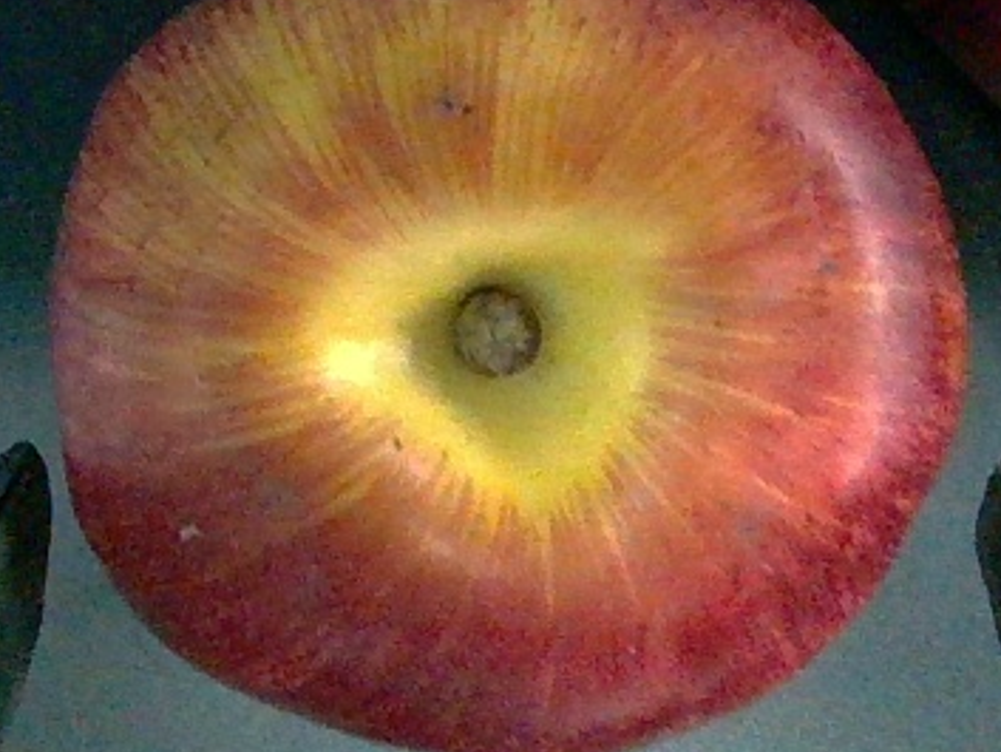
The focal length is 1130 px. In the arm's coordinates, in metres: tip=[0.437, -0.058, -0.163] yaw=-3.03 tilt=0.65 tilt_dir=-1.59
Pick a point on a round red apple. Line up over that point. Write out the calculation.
Round red apple: pixel (506, 330)
Going straight down, the gripper lands at: (508, 494)
Error right in the picture ~ -0.005 m
Error up in the picture ~ 0.014 m
Picture right, in the arm's axes = (cos(yaw), sin(yaw)) = (cos(-3.03), sin(-3.03)) = (-0.994, -0.111)
Picture up, in the arm's axes = (-sin(yaw), cos(yaw)) = (0.111, -0.994)
Move = error right * picture right + error up * picture up = -0.005 * (-0.994, -0.111) + 0.014 * (0.111, -0.994) = (0.007, -0.013) m
Goal = tip + move = (0.437, -0.058) + (0.007, -0.013) = (0.444, -0.071) m
Distance to move = sqrt(0.007**2 + (-0.013)**2) = 0.015 m
Lined up before the move (within 0.02 m)? 0.015 < 0.02, so yes
